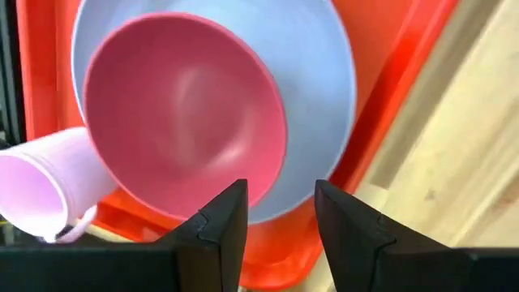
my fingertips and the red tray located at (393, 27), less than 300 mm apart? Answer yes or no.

Yes.

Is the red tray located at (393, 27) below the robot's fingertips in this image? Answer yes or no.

No.

